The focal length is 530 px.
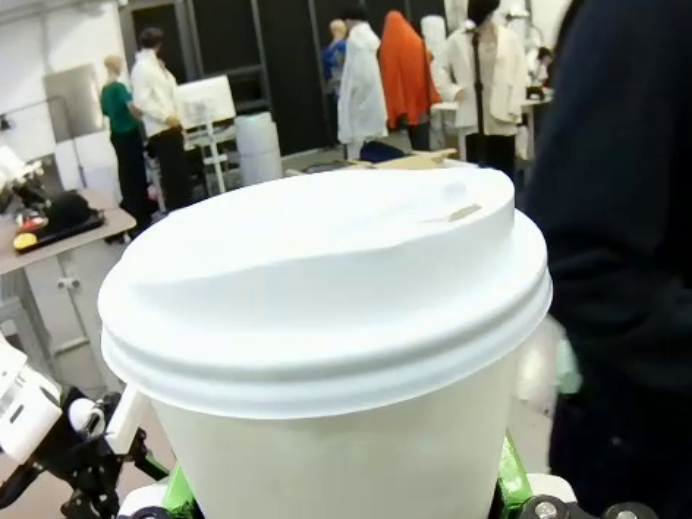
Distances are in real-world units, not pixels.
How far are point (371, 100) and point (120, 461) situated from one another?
3364 millimetres

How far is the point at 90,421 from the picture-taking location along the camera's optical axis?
1.436 feet

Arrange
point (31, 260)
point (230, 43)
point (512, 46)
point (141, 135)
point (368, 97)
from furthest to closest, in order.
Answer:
point (230, 43) > point (141, 135) > point (368, 97) > point (512, 46) > point (31, 260)

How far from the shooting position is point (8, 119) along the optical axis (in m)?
5.020

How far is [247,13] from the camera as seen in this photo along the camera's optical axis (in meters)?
6.208

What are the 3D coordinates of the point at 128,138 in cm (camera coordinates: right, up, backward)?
(-188.2, 108.1, -433.1)

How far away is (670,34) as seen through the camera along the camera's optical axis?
345mm

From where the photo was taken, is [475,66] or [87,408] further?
[475,66]

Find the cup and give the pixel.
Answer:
[326,378]

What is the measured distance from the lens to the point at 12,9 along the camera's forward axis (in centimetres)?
452.2

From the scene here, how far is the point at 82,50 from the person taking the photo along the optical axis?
5.330 m

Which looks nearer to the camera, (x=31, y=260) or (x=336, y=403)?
(x=336, y=403)

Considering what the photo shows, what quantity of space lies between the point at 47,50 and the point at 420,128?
4211 millimetres

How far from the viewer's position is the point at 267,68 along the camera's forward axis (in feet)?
21.578

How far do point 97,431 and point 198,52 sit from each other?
6427 millimetres

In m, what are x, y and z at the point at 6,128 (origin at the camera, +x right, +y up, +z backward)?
(-3.774, 1.550, -5.041)

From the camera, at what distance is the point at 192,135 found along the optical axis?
5.033 m

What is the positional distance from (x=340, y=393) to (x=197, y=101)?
5118 mm
